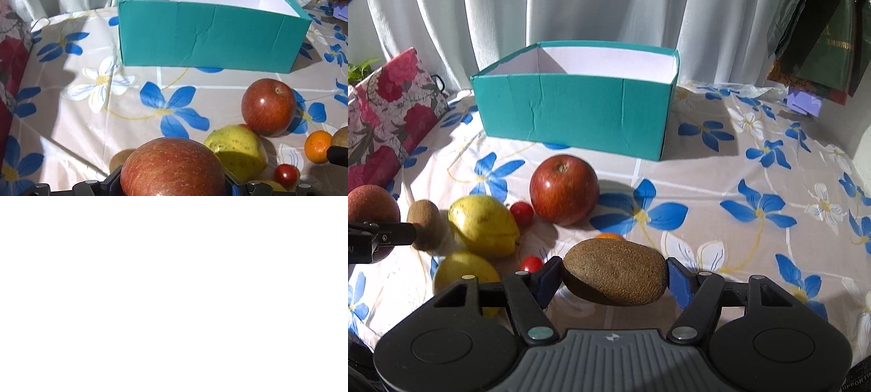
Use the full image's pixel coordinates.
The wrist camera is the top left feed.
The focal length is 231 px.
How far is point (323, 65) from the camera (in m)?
0.395
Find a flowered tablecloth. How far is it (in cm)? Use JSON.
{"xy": [79, 109], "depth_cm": 28.6}
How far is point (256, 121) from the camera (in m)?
0.255
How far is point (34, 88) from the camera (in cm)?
30.8
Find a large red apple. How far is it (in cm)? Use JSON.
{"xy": [173, 183], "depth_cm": 9.7}
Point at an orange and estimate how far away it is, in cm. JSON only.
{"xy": [317, 146], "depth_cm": 23.2}
